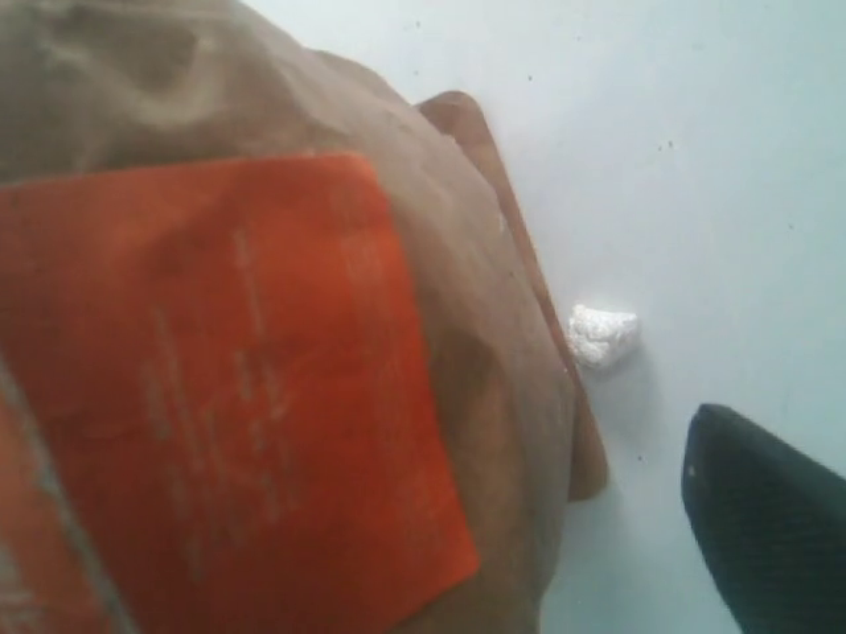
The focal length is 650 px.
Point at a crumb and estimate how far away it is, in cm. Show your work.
Pixel: (602, 334)
Endpoints: (567, 333), (636, 345)
Size in pixels = √((636 - 567)² + (345 - 333)²) = 70 px
Real size ≈ 1.8 cm
Distance = focal length · real size / size in pixels = 650 · 1.8 / 70 = 16.7 cm
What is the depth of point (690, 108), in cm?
17.0
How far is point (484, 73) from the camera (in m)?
0.183
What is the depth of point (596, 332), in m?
0.179
